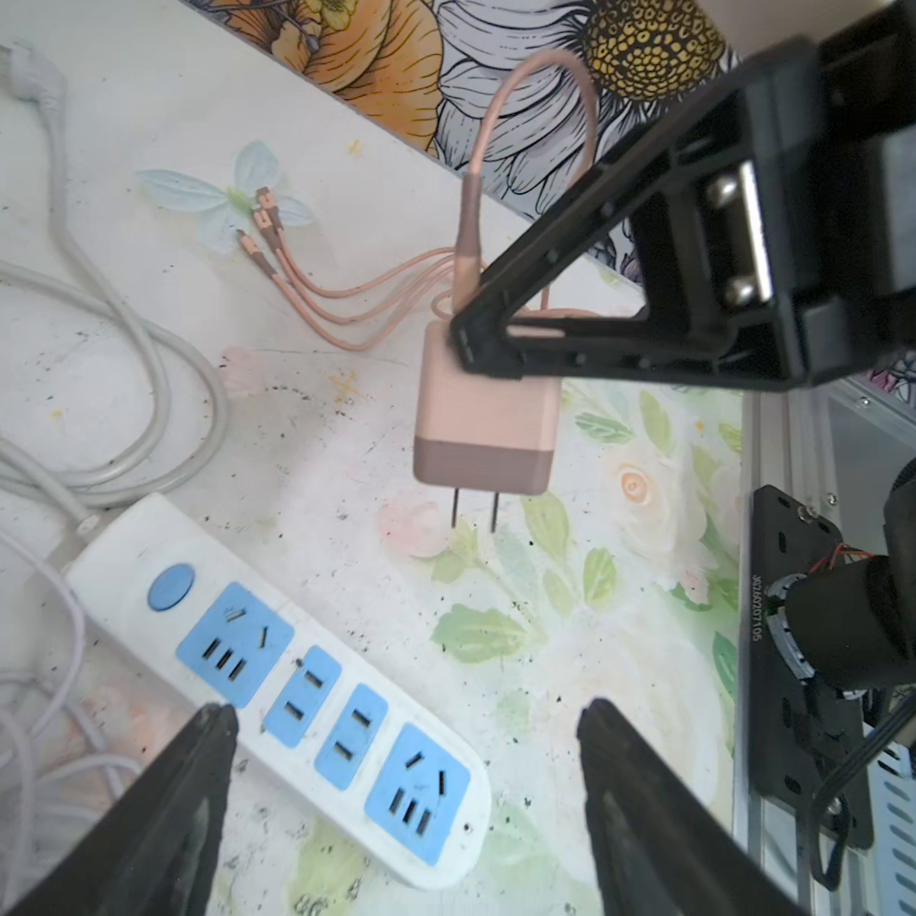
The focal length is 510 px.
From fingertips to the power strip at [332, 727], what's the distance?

about 0.126 meters

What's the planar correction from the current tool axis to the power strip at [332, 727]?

left: 0.028 meters, then down: 0.098 meters

